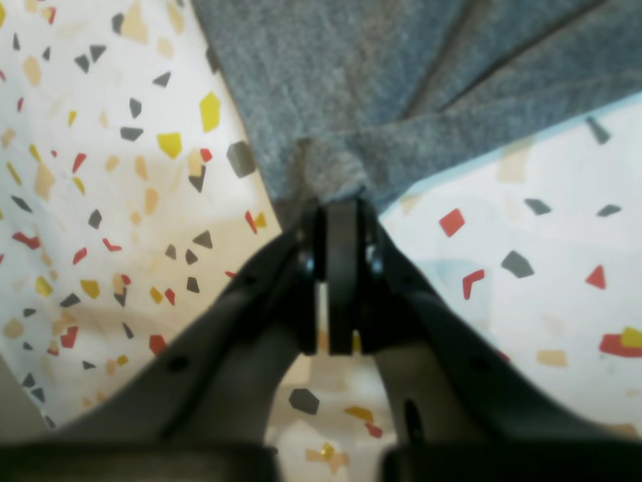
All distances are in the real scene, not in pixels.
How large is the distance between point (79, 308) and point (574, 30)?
251 millimetres

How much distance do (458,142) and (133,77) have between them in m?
0.136

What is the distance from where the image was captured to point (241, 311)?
0.251 feet

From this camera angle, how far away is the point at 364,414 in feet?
0.506

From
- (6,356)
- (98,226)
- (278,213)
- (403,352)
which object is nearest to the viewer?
(403,352)

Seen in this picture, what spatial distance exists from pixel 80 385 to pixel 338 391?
0.541 feet

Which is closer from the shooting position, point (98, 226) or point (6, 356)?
point (98, 226)

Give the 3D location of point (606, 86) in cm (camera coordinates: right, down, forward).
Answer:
(7.9, -4.3, 9.7)

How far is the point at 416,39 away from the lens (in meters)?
0.108

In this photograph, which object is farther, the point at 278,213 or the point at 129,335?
the point at 129,335

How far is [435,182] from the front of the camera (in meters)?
0.119

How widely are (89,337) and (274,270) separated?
0.177m

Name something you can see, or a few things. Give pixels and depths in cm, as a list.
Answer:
- t-shirt (366, 80): 11.6 cm

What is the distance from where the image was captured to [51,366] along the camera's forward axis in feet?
0.727

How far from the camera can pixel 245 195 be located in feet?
0.495

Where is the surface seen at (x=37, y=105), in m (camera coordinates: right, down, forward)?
(-0.139, -0.066, 0.182)

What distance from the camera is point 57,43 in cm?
16.8

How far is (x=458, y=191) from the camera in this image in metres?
0.119
